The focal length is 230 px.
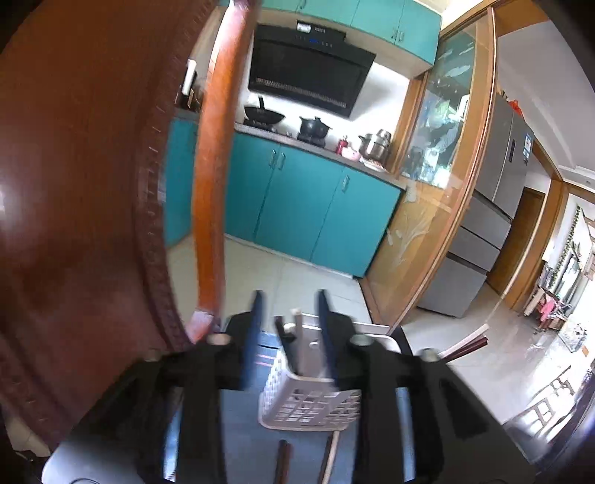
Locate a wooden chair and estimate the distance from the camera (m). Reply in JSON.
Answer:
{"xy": [93, 186], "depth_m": 0.086}

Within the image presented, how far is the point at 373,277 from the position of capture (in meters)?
1.509

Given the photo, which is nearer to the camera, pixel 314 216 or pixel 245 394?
pixel 245 394

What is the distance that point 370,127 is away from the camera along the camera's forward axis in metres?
1.673

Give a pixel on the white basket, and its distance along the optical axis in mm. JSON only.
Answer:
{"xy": [309, 402], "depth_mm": 205}

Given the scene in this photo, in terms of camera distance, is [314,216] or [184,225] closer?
[184,225]

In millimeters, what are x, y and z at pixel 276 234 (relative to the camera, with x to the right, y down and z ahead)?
(-80, -39, 1578)

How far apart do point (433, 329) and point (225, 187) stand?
5.681ft

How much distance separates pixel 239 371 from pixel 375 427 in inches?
1.86

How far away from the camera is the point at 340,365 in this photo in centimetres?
7.2

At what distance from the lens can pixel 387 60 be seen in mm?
1323

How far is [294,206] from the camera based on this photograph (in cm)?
148.9

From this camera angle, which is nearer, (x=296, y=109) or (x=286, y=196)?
(x=286, y=196)

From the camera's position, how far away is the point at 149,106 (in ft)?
0.350

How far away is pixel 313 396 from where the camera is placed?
0.645ft

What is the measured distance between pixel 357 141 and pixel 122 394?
6.505 ft

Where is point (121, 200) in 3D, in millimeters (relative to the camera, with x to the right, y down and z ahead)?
(-100, -24, 110)

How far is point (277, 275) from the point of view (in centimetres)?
142.5

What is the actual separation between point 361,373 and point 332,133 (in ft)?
6.239

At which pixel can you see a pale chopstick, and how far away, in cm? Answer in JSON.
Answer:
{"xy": [296, 328], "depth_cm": 15.1}
